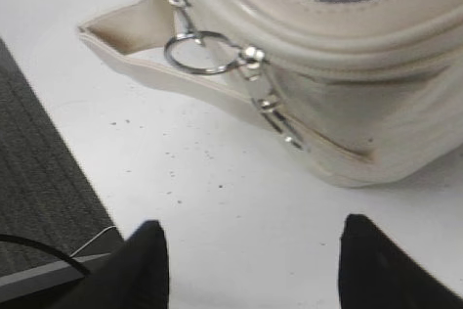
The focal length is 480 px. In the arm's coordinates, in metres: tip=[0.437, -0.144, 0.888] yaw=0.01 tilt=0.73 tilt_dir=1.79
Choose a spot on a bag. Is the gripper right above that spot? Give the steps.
Bag: at (381, 51)
Spot straight below the gripper: (296, 276)
Error right in the picture ≈ 0.033 m
Error up in the picture ≈ 0.049 m
Picture right, in the arm's axes = (cos(yaw), sin(yaw)) = (cos(0.01), sin(0.01)) = (1.000, 0.010)
Picture up, in the arm's axes = (-sin(yaw), cos(yaw)) = (-0.010, 1.000)
Move = error right · picture right + error up · picture up = 0.033 · (1.000, 0.010) + 0.049 · (-0.010, 1.000) = (0.033, 0.049) m
Goal = tip + move = (0.437, -0.144) + (0.033, 0.049) = (0.470, -0.095) m
Length of the move = √(0.033² + 0.049²) = 0.059 m
Lined up (within 0.02 m)? 0.059 ≥ 0.02, so no
